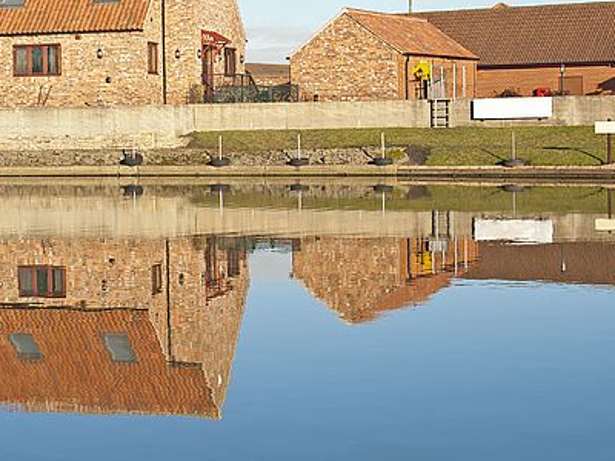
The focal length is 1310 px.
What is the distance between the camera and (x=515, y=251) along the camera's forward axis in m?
21.8

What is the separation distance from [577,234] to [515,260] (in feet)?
13.2

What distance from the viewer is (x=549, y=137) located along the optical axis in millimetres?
45937

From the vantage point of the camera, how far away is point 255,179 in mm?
43790

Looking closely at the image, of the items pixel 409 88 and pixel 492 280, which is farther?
pixel 409 88

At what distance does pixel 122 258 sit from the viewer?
21.0 meters

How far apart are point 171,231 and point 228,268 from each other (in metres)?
5.90

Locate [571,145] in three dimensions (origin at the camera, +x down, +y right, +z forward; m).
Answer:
(-2.91, 9.00, 44.82)

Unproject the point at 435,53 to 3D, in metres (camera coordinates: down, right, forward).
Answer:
(-7.67, 5.54, 56.64)

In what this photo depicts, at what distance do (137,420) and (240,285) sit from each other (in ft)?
24.9

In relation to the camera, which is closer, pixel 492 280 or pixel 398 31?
pixel 492 280

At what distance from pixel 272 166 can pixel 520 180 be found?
9.42 metres

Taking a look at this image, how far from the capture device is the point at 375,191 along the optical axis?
3723cm

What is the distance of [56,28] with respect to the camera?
5153 cm

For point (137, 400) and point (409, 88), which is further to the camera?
point (409, 88)

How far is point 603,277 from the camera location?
18.9m

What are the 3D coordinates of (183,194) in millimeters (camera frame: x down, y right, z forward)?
(-1027, -3514, 37335)

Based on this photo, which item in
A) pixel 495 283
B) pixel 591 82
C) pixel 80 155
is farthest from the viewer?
pixel 591 82

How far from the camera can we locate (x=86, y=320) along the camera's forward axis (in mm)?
15252

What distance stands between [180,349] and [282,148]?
111ft

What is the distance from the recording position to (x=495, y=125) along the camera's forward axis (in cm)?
4849

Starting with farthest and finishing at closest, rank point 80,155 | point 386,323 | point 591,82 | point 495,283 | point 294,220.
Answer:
1. point 591,82
2. point 80,155
3. point 294,220
4. point 495,283
5. point 386,323

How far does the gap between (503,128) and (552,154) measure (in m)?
4.59
